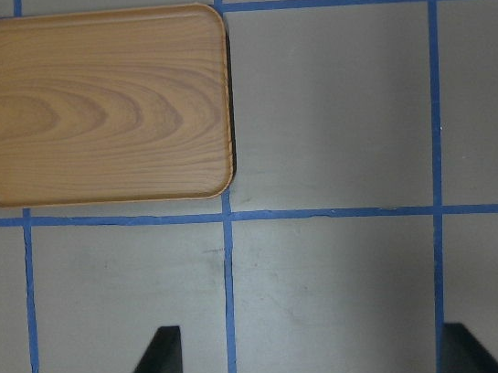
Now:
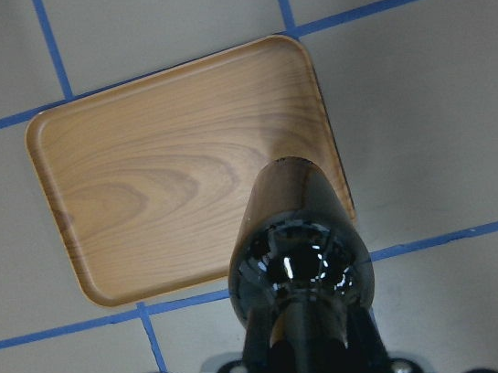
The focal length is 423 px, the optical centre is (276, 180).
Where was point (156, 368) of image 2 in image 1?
[24, 279]
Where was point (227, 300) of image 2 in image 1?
[106, 227]
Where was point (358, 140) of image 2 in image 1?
[252, 110]
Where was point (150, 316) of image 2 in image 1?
[32, 227]
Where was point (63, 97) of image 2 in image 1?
[12, 14]
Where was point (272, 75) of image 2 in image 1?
[192, 37]
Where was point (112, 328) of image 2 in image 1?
out of view
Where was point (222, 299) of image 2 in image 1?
[102, 225]
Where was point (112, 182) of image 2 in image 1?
[33, 96]
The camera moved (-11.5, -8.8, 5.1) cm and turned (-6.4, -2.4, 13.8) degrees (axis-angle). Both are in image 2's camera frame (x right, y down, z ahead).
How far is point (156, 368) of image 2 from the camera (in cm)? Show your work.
Same point in image 1: (24, 279)
Lens distortion: small
With the camera's turn undone = (24, 279) rotated by (6.4, 2.4, -13.8) degrees = (77, 281)
Disparity in y = 281 - 368 = -87 px
Pixels from centre = 281 - 180 = 101 px
Depth = (focal length * move down - pixels from centre * move ahead) / disparity = (423 * (-8.8) - 101 * 5.1) / (-87) = (-3722.4 - 515.1) / (-87) = -4237.5 / (-87) = 48.7 cm
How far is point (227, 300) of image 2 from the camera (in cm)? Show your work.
Same point in image 1: (106, 227)
Lens distortion: small
With the camera's turn undone = (106, 227) rotated by (6.4, 2.4, -13.8) degrees = (138, 216)
Disparity in x = 138 - 227 = -89 px
Pixels from centre = 138 - 276 = -138 px
Depth = (focal length * move right - pixels from centre * move ahead) / disparity = (423 * (-11.5) - (-138) * 5.1) / (-89) = (-4864.5 - (-703.8)) / (-89) = -4160.7 / (-89) = 46.7 cm
